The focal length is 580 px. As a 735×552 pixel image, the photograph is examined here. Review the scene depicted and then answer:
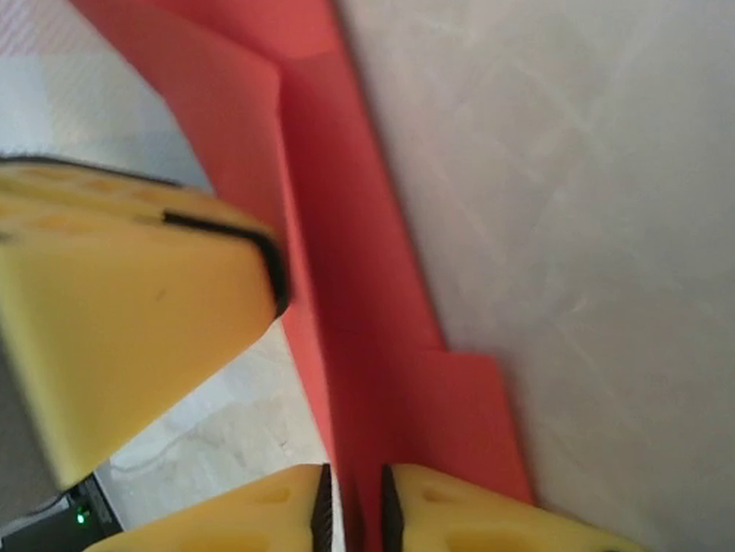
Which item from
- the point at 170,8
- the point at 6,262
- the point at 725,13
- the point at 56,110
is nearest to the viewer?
the point at 725,13

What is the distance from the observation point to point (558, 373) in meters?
0.07

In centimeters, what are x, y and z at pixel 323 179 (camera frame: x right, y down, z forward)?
(-0.7, -1.5, 8.9)

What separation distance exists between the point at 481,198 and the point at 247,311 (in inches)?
1.71

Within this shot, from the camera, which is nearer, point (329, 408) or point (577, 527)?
point (577, 527)

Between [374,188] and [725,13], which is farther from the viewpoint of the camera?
[374,188]

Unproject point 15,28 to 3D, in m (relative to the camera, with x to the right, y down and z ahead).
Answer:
(-0.159, -0.112, 0.253)

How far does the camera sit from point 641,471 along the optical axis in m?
0.06

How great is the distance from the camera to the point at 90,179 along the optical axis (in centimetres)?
11.4

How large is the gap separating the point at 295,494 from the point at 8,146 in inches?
14.75

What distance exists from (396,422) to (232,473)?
98mm

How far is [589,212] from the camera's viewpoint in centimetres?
6.0

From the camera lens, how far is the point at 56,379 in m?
0.07

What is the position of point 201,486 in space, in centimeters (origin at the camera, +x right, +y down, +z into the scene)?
(-5.8, 7.4, 20.0)

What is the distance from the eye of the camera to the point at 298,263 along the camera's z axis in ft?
0.32

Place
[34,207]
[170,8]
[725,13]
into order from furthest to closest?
[170,8] → [34,207] → [725,13]

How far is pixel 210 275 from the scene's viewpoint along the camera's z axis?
0.285 feet

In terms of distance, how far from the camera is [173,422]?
0.21m

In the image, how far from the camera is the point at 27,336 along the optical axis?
0.231 ft

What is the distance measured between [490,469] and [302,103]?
2.34 inches

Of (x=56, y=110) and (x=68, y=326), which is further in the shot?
(x=56, y=110)

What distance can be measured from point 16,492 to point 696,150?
0.297ft

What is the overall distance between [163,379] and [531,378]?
5.1cm
